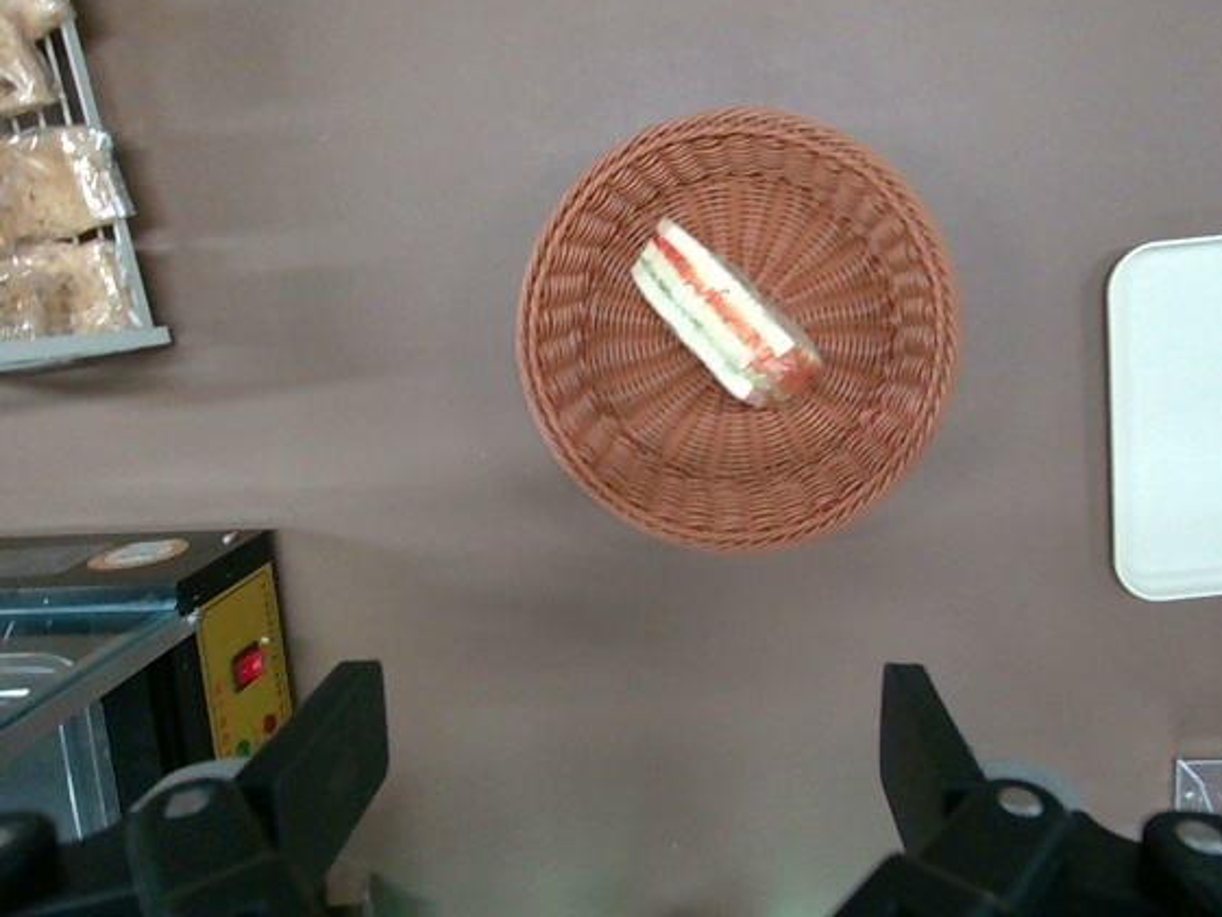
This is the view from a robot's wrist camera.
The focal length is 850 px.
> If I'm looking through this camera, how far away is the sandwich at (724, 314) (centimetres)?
Roughly 51 cm
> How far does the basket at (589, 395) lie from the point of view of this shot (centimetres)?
Roughly 61 cm
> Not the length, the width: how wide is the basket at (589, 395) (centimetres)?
Roughly 29 cm
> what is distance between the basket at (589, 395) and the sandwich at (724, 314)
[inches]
Roughly 6 in
